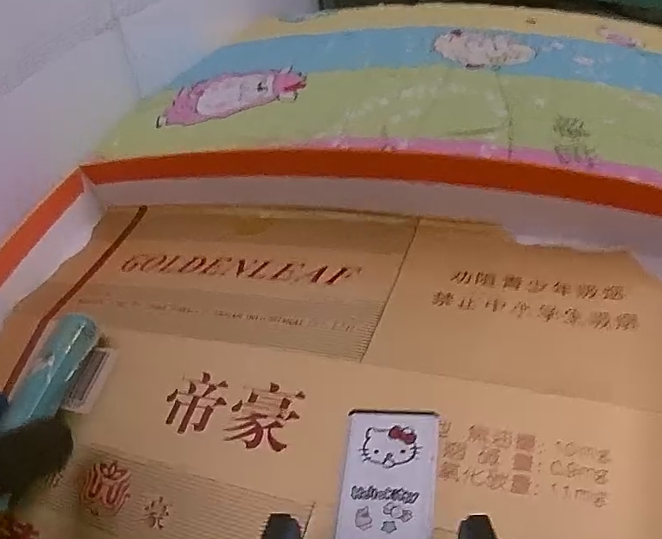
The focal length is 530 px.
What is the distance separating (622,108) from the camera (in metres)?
0.305

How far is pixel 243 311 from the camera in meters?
0.198

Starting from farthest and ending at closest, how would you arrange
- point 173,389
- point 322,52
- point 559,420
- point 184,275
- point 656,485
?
1. point 322,52
2. point 184,275
3. point 173,389
4. point 559,420
5. point 656,485

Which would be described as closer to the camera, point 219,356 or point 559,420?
point 559,420

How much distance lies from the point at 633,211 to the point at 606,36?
0.368 metres

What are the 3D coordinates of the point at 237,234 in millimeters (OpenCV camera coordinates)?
(-42, -17, 238)

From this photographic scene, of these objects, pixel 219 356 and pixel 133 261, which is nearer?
pixel 219 356

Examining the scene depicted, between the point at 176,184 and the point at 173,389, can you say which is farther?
the point at 176,184

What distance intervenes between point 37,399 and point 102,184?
144mm

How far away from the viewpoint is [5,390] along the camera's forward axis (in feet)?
0.628

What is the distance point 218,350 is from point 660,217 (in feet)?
0.573

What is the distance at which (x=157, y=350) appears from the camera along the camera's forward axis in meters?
0.186

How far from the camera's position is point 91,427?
0.168 meters

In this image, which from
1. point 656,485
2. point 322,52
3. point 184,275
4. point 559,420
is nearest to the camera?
point 656,485

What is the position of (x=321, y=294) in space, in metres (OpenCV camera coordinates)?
(-0.004, 0.009, 0.198)

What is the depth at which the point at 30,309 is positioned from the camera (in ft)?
0.741

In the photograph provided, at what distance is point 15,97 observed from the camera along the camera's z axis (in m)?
0.327

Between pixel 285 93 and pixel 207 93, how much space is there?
80mm

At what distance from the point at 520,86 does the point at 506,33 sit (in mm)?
141

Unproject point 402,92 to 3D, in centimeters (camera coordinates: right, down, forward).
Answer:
(4.5, -12.3, 34.6)

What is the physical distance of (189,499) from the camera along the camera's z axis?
0.141 metres

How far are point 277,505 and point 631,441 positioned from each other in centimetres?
10.5

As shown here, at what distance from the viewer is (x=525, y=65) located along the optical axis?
37.2cm
